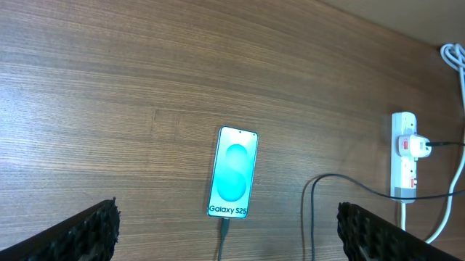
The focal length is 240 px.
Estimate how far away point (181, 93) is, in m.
0.378
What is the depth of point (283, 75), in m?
0.454
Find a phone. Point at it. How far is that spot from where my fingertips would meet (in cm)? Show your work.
Where the fingertips would meet: pixel (230, 214), depth ~ 9.5 cm
Phone: pixel (237, 141), depth ~ 39.7 cm
Ahead = object depth - fingertip depth = 39.7 - 9.5 = 30.2 cm
Right of the fingertips ~ 0.9 cm
Down from the fingertips ~ -1.7 cm
Straight-line distance = sqrt(ahead**2 + right**2 + down**2) = sqrt(30.2**2 + 0.9**2 + (-1.7)**2) = 30.3 cm
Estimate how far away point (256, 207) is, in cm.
40.8
